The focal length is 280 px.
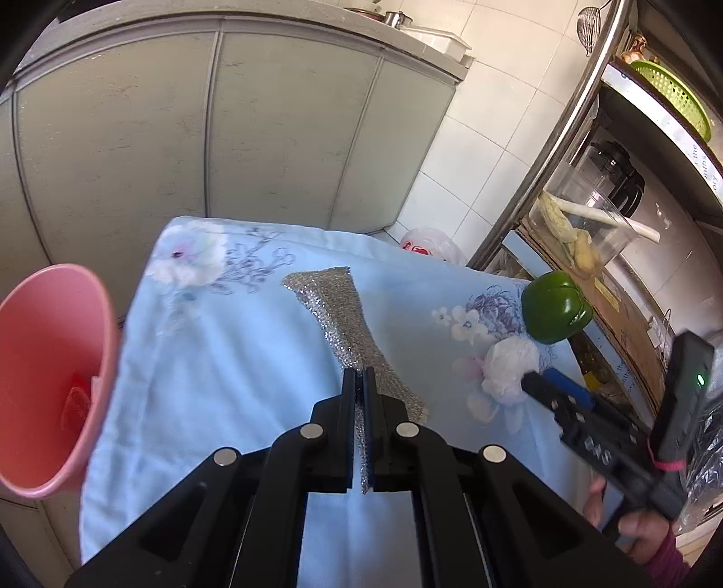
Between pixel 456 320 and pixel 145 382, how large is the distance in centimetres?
28.5

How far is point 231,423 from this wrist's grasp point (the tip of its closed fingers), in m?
0.096

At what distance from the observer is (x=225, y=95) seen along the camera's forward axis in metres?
0.360

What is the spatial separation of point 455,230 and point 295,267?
0.860 meters

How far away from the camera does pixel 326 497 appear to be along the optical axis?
0.146m

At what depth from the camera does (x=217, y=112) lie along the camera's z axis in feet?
1.246

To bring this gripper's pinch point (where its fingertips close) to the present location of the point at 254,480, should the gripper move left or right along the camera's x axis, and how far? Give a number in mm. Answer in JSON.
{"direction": "left", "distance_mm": 29}

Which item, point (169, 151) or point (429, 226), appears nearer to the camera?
point (169, 151)

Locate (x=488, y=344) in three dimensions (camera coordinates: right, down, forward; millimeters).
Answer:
(138, 40, 274)

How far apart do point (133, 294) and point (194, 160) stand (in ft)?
1.198

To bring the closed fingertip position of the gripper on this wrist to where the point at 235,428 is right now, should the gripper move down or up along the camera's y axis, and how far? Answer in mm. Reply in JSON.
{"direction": "down", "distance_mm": 44}

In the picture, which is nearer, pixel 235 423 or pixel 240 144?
pixel 235 423

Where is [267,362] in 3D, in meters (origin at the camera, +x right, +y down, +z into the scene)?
(-0.067, 0.040, 0.193)

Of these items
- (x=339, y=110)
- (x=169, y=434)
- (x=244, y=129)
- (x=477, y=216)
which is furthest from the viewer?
(x=477, y=216)

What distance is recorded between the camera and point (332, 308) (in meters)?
0.126

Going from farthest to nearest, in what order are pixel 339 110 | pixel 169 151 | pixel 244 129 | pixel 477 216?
pixel 477 216 → pixel 339 110 → pixel 244 129 → pixel 169 151

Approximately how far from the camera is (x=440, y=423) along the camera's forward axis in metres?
0.204

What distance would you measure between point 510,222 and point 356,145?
47.5cm

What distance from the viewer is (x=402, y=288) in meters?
0.274

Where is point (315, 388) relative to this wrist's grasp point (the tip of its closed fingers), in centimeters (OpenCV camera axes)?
(-3.1, 2.3, 6.1)

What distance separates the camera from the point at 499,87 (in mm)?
588

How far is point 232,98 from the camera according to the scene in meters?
0.375

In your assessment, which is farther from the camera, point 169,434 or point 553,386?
point 553,386

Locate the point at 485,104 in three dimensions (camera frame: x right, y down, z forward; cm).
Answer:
(40.6, -65.4, 65.5)

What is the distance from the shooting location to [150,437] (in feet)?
0.414

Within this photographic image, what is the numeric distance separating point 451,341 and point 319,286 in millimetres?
178

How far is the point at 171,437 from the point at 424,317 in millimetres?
237
